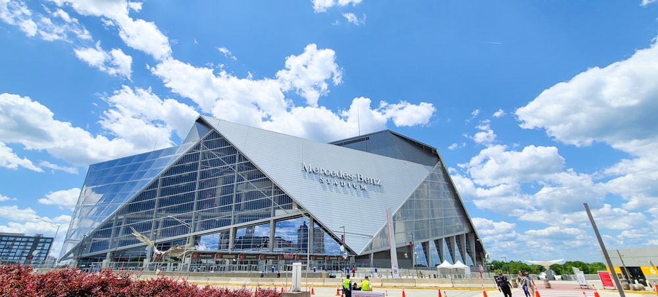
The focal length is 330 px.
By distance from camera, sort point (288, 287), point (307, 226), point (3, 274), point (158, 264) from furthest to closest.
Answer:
point (307, 226) > point (158, 264) > point (288, 287) > point (3, 274)

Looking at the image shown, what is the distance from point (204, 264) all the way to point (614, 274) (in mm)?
58538

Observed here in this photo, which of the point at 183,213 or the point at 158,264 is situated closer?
the point at 158,264

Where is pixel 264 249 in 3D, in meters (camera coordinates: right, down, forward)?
(-12.17, 19.02, 62.19)

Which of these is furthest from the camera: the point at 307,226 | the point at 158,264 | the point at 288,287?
the point at 307,226

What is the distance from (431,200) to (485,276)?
28272 millimetres

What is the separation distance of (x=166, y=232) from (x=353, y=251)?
37332mm

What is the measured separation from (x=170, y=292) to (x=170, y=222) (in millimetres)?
61857

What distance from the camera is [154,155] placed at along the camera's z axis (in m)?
76.2

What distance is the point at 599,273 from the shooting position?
29.6 m

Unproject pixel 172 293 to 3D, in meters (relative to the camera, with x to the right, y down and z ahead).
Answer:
(-5.36, 4.96, 11.35)

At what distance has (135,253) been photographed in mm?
65438

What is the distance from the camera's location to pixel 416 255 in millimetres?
69938

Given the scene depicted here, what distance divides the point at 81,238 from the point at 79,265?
5.02 meters

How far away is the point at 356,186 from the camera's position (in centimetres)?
6981

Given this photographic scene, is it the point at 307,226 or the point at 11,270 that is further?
the point at 307,226

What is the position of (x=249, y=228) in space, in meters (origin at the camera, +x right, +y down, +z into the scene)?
(-15.42, 15.62, 64.44)

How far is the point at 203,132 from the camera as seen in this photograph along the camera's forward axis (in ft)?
234

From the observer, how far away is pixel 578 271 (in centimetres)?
3362

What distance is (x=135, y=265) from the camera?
2200 inches

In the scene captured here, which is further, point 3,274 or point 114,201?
point 114,201

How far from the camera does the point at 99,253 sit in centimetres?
6544

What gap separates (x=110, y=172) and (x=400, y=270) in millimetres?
69502
